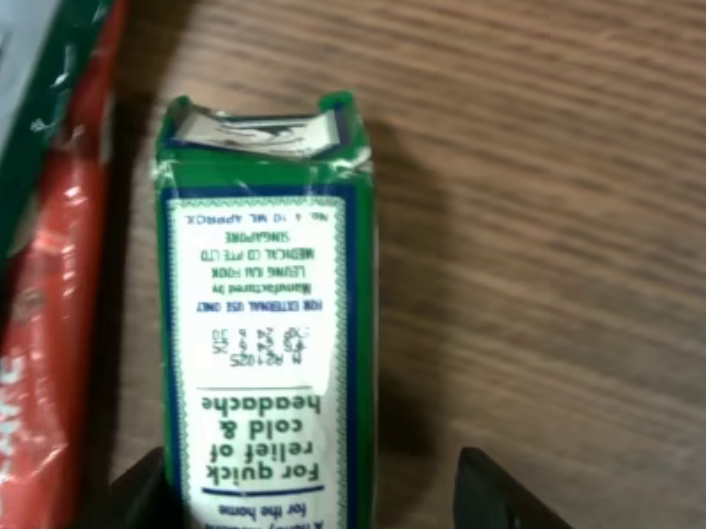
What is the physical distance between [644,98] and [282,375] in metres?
0.08

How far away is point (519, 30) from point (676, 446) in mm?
77

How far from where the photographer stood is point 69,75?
0.09 metres

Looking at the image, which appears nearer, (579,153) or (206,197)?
(206,197)

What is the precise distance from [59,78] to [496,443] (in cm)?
9.8

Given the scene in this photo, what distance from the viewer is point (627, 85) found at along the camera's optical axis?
9.9 centimetres

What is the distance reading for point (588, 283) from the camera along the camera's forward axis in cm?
10.2

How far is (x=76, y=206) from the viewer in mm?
98

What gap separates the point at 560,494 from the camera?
0.10m

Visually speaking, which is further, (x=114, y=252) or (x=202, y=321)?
(x=114, y=252)

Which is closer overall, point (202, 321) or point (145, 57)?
point (202, 321)

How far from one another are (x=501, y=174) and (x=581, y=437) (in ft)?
0.16

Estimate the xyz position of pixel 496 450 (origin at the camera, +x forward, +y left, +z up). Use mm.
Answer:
(105, -26, -34)

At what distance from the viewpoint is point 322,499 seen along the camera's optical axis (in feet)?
0.25

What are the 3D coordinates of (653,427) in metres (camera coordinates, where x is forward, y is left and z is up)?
(0.103, -0.052, -0.029)

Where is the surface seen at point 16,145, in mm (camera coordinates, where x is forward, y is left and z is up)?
(89, 54, 19)

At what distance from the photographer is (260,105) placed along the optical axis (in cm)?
10.4

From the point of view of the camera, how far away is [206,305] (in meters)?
0.07

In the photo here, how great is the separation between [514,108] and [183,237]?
62mm

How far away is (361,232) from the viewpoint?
0.247 feet
